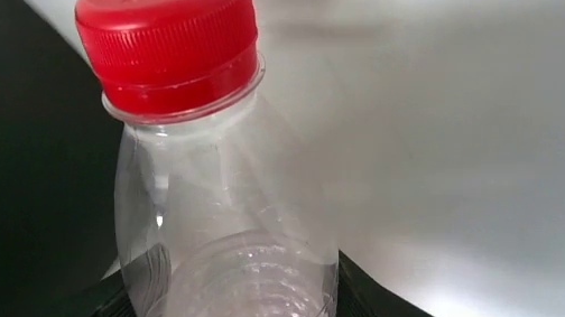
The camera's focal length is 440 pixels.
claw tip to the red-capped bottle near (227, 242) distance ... 5.7 centimeters
